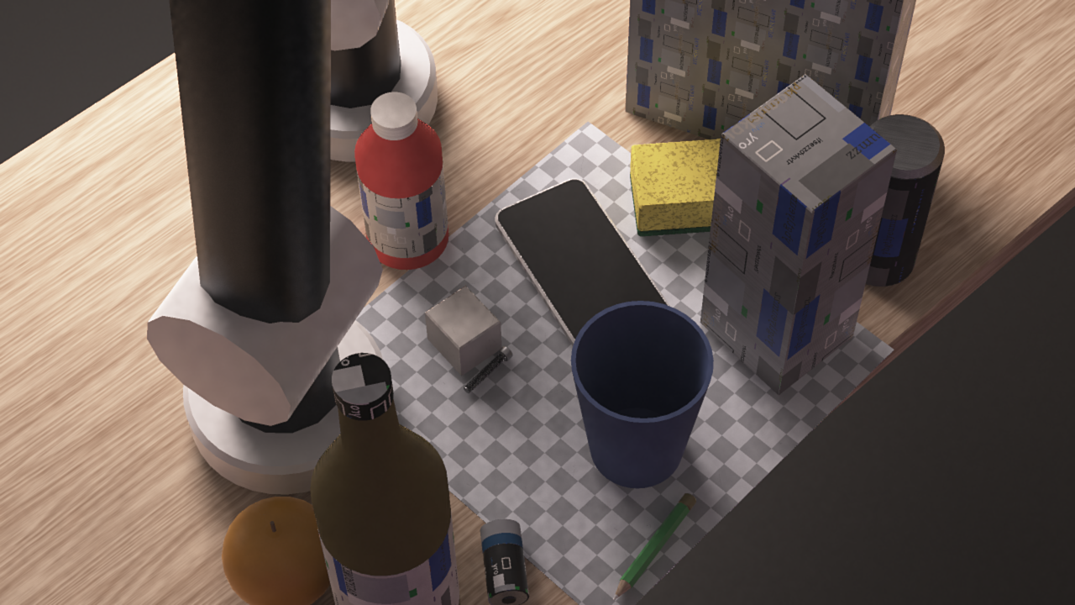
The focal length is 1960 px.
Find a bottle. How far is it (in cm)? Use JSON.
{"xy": [401, 185], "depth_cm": 130.0}
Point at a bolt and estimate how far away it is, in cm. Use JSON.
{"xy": [489, 369], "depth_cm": 133.1}
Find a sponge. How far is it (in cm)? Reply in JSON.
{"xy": [673, 186], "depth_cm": 137.6}
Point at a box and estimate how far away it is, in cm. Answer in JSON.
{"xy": [793, 231], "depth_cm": 117.8}
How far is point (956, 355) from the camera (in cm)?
216.0
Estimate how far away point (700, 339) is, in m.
1.223
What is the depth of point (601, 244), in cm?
138.4
